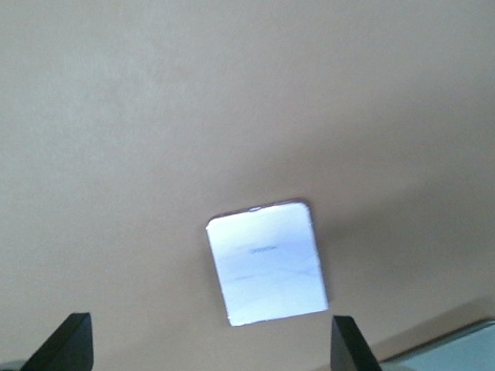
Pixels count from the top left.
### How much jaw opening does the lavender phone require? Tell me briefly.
Around 7.6 centimetres, I'd say.

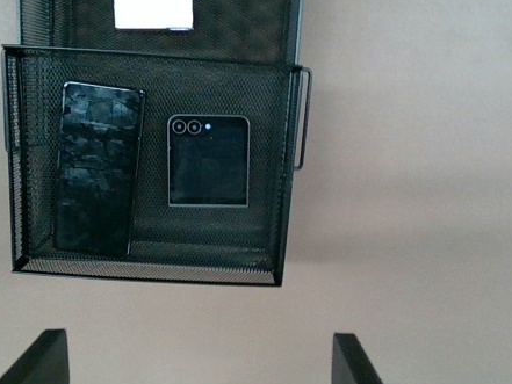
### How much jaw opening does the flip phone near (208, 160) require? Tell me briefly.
Around 7.0 centimetres, I'd say.

